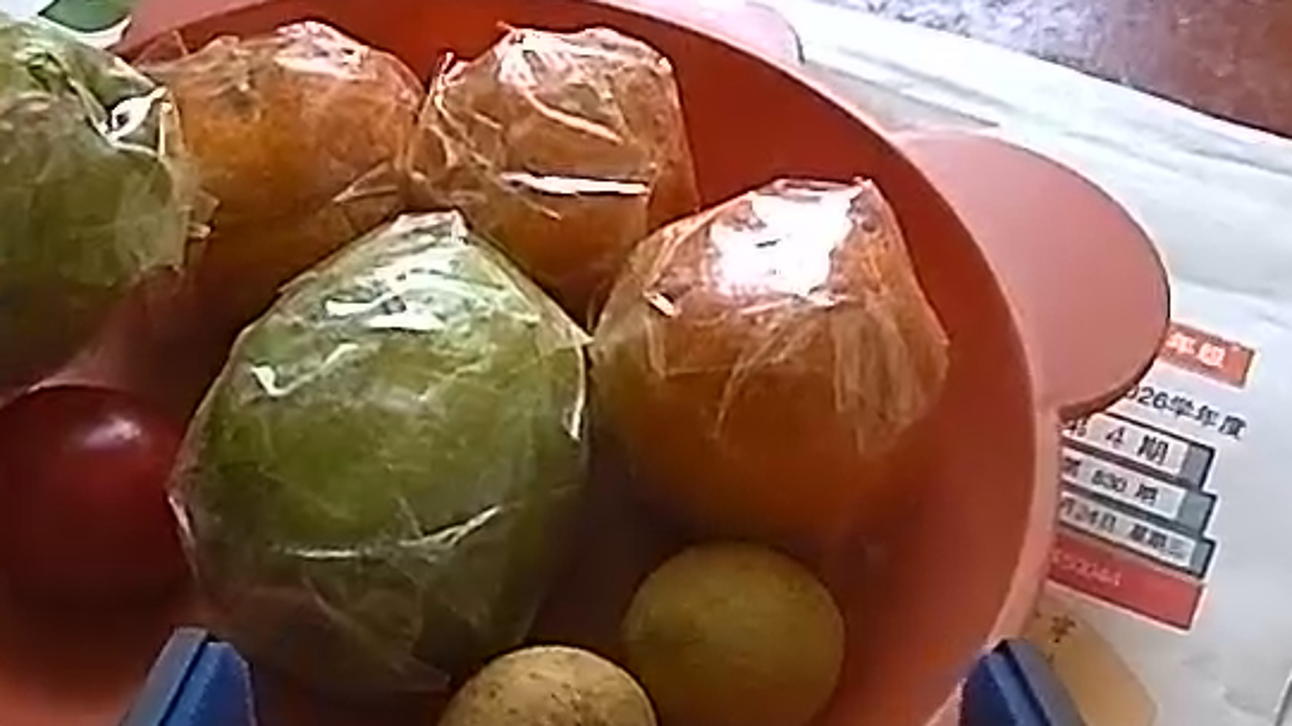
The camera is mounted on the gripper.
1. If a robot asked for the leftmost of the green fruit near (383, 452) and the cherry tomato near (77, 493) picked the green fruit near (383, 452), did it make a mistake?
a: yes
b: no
a
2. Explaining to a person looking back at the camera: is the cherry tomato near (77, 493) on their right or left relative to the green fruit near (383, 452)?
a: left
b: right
b
